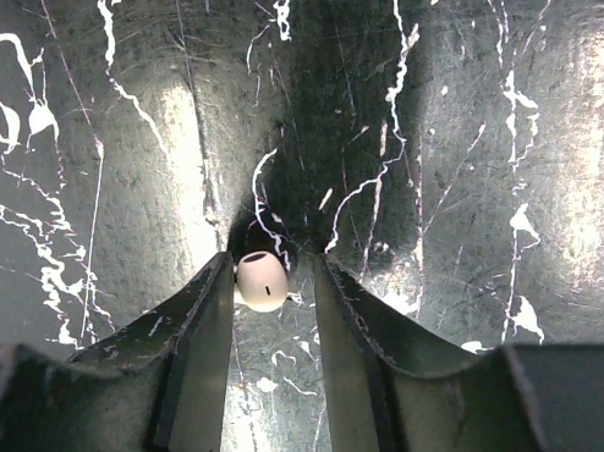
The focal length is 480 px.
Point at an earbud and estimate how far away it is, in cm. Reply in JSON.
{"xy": [262, 280], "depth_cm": 14.6}
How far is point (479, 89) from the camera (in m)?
0.127
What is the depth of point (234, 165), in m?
0.143
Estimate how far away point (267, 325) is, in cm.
16.4
